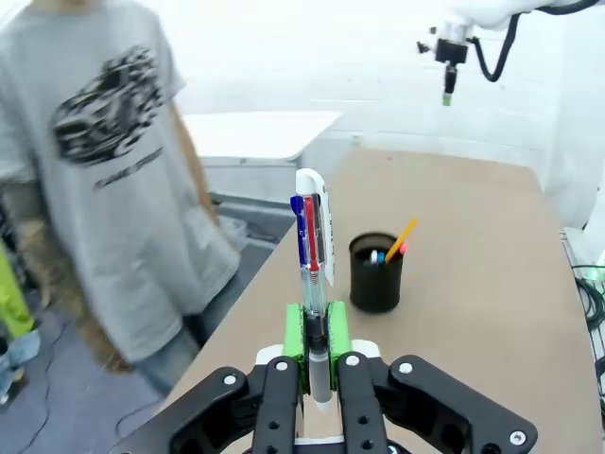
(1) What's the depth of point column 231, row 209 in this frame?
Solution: 2.65 m
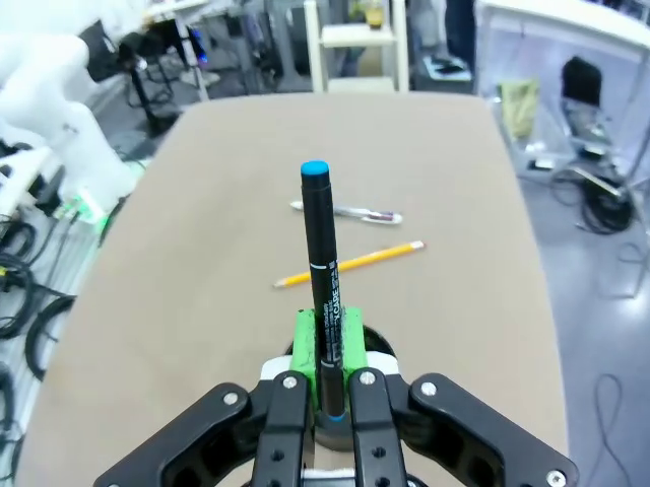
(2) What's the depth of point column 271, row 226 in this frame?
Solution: 0.54 m
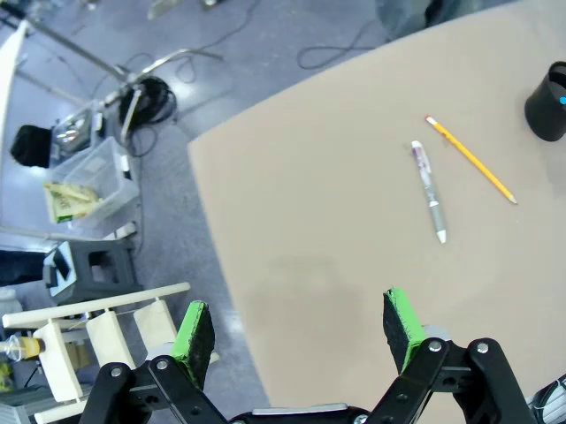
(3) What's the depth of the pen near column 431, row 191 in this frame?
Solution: 0.39 m
